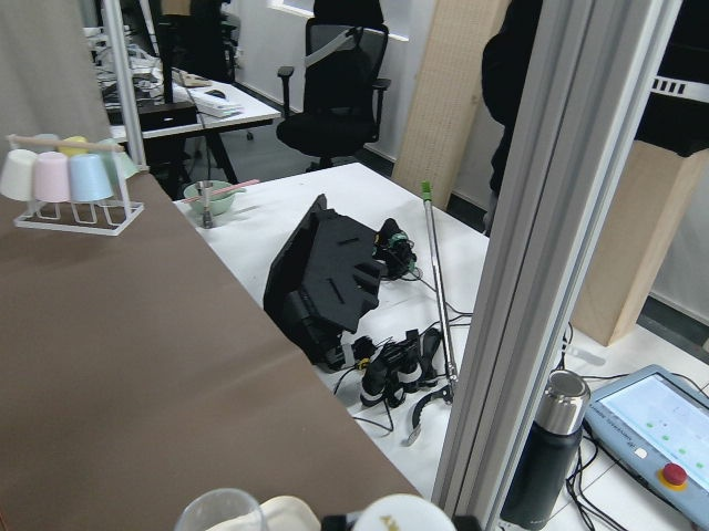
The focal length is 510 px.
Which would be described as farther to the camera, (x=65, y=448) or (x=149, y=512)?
(x=65, y=448)

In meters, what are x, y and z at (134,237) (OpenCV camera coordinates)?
(-0.466, -0.056, 1.080)

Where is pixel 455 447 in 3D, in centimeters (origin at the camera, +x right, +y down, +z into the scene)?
(9.2, 17.0, 47.3)

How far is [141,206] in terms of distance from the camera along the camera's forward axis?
46.56 inches

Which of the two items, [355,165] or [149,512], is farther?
[355,165]

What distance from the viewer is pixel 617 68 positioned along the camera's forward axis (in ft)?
0.912

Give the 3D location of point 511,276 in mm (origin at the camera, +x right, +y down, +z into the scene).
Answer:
(110, 9, 363)

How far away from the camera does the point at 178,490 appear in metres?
0.604

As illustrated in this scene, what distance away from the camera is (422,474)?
748 millimetres

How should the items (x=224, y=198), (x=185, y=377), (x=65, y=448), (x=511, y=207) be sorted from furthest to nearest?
1. (x=224, y=198)
2. (x=185, y=377)
3. (x=65, y=448)
4. (x=511, y=207)

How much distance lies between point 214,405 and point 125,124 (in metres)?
0.857

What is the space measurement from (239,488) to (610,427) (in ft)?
1.875

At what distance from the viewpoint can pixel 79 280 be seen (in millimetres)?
942

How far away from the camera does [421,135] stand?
9.208 ft

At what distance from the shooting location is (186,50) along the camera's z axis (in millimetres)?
2034

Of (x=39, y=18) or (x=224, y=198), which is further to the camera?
(x=39, y=18)

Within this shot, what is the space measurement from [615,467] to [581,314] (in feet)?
1.097

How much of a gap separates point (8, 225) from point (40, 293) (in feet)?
0.994

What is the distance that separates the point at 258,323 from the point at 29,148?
66.8 cm

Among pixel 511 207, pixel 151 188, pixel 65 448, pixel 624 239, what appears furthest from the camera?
pixel 151 188

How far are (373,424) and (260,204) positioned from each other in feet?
2.707

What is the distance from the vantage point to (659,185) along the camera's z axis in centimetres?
84.9

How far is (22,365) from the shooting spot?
2.486ft
